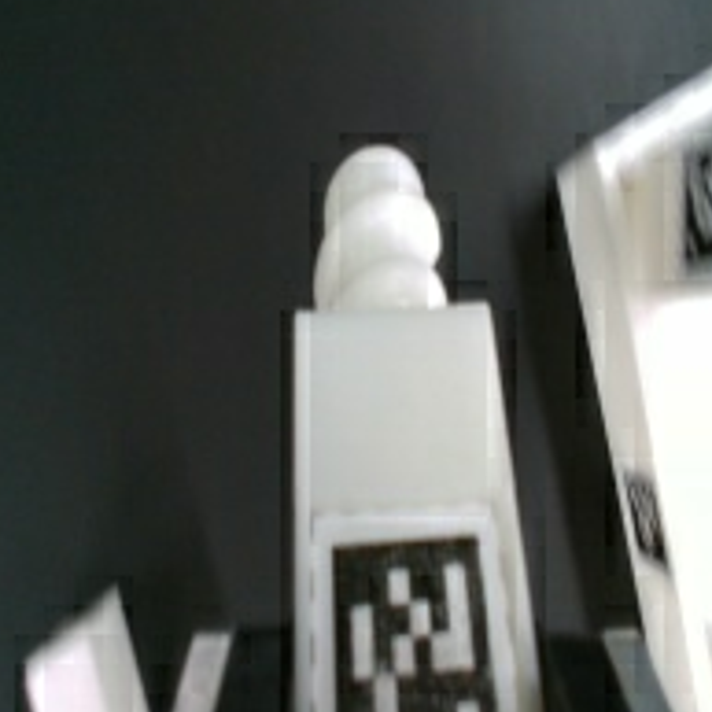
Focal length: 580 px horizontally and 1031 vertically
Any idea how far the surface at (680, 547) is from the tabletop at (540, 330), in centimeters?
6.6 centimeters
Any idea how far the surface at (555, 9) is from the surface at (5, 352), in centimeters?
22.0 centimeters
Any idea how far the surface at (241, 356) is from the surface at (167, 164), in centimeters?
4.8 centimeters
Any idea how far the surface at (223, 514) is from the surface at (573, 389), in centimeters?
14.0 centimeters
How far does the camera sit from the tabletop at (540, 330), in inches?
9.0 inches
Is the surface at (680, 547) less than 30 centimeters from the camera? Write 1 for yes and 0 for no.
1
